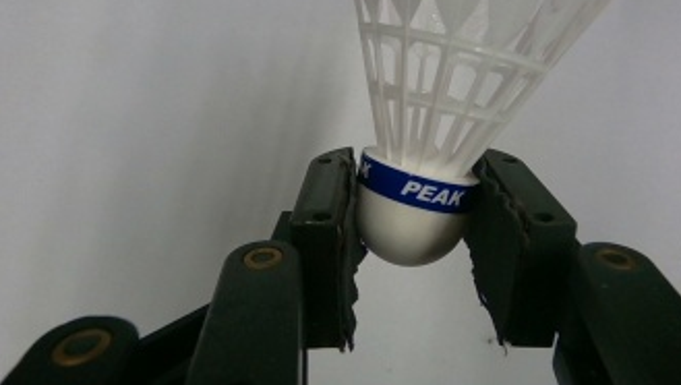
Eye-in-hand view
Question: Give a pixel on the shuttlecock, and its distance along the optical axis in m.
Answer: (450,56), 0.066 m

